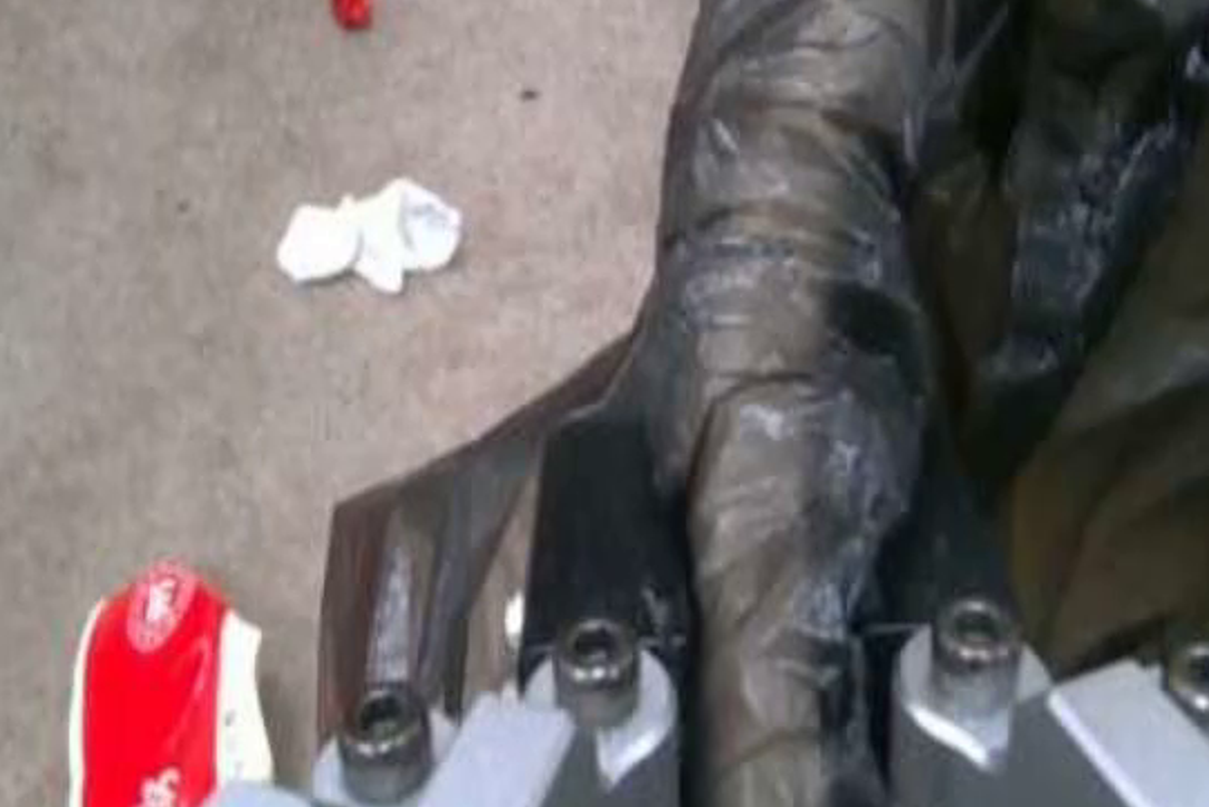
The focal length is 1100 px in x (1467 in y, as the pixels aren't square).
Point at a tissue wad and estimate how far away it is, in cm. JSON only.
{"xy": [372, 233], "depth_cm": 70.6}
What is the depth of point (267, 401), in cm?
64.3
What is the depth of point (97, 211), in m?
0.694
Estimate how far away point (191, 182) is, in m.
0.718
